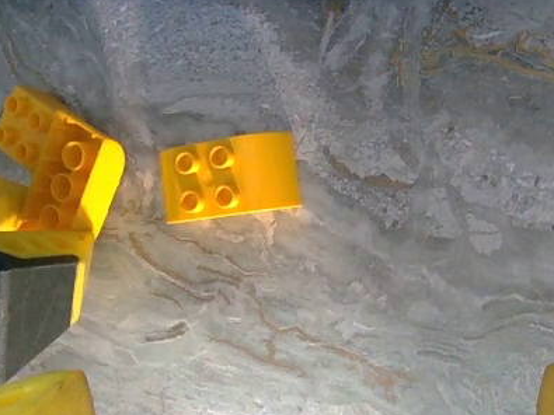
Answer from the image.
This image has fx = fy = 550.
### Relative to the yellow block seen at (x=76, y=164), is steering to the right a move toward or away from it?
Away from

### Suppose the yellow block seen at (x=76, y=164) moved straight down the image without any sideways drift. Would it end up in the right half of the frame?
No

